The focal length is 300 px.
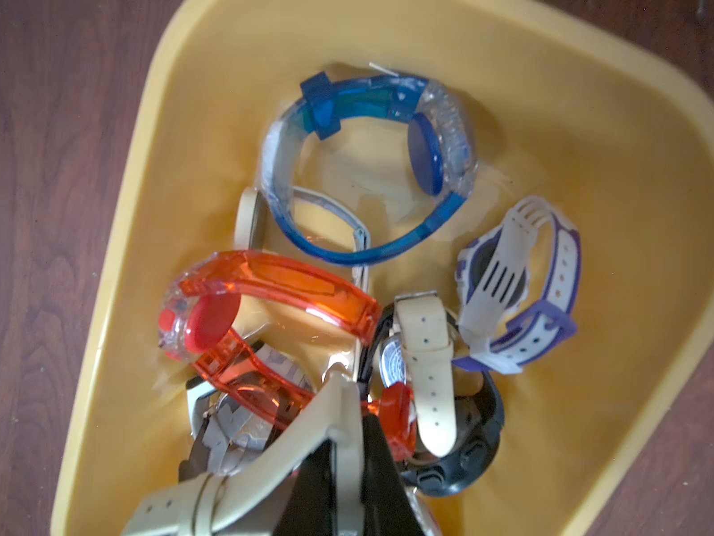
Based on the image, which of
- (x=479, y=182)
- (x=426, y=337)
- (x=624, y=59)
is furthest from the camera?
(x=479, y=182)

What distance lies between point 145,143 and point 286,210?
4.9 centimetres

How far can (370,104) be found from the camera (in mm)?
115

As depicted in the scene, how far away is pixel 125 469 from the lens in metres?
0.13

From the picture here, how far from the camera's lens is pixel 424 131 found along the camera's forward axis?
111 mm

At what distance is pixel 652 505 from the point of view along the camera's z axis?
0.554 ft

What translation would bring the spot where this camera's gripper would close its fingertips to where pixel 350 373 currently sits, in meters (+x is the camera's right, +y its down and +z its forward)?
(-0.003, 0.002, 0.064)

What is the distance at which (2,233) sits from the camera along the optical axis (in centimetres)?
16.1

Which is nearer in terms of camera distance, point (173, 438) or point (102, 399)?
point (102, 399)

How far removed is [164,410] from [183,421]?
0.02 meters

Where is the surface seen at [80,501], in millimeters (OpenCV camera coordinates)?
(-108, 85, 117)

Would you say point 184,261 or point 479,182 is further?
point 479,182

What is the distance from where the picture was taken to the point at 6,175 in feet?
0.51

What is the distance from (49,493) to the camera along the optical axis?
0.19 meters

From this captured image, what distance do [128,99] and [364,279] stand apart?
0.459 ft

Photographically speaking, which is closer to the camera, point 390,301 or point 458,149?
point 458,149

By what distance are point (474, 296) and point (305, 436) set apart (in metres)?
0.08

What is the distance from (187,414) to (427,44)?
18.7 cm

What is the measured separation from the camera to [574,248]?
104 mm

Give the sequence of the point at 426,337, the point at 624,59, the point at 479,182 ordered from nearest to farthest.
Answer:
the point at 624,59 → the point at 426,337 → the point at 479,182

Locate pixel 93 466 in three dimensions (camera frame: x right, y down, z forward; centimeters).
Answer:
(-10.4, 7.3, 11.7)

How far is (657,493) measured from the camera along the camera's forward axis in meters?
0.17

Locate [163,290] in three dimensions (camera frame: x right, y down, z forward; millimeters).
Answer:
(-74, 8, 114)

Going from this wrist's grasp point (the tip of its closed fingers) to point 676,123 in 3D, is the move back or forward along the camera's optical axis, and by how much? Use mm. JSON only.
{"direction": "back", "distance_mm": 19}

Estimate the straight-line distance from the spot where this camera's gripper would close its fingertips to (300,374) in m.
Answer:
0.06

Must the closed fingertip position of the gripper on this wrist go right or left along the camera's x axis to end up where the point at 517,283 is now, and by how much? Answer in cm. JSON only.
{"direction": "right", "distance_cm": 6.5}

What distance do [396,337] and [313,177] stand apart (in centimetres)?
8.0
